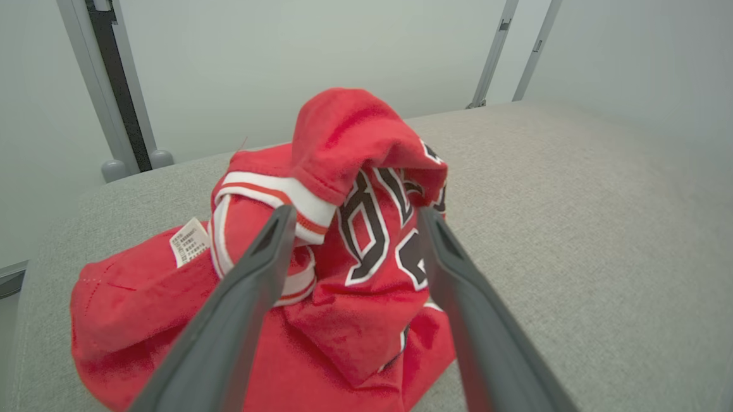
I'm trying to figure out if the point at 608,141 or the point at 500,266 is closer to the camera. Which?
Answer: The point at 500,266 sits closer.
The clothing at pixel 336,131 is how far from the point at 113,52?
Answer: It's about 56 cm.
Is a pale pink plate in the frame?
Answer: nope
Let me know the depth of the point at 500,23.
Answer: Looks like 97 cm.
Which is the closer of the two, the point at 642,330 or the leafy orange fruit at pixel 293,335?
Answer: No leafy orange fruit in view, so I can't say.
